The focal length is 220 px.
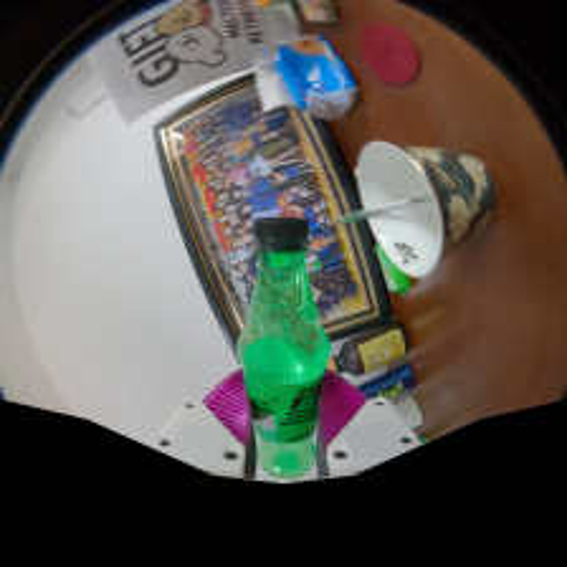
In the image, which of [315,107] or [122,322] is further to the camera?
[122,322]

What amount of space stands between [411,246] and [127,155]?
67.4 centimetres

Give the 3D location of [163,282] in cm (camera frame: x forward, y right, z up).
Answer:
(49.4, -30.0, 0.1)

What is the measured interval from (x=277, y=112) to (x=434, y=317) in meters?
0.46

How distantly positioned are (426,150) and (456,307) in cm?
19.3

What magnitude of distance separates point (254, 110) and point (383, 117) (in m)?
0.29

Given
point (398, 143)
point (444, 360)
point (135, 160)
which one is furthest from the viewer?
point (135, 160)

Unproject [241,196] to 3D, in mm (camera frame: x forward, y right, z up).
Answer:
(403, -82, 168)

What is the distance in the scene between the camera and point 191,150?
0.39 metres

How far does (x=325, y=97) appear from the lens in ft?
0.64

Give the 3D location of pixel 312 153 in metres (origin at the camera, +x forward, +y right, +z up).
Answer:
(0.366, 0.054, 0.245)

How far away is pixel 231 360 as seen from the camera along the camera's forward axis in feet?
1.78

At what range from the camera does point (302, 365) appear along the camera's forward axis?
0.10m

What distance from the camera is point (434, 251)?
12.8 cm

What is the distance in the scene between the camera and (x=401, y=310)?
1.227ft

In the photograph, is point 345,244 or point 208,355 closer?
point 345,244

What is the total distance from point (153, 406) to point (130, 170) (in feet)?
2.44

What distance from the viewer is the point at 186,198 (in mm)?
414

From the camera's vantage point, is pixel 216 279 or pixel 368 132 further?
pixel 216 279

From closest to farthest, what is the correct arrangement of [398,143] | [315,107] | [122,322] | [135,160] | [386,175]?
[386,175] < [398,143] < [315,107] < [135,160] < [122,322]

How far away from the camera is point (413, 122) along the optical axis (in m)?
0.15

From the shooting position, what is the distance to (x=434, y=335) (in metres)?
0.27

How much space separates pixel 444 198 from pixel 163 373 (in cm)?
71.3
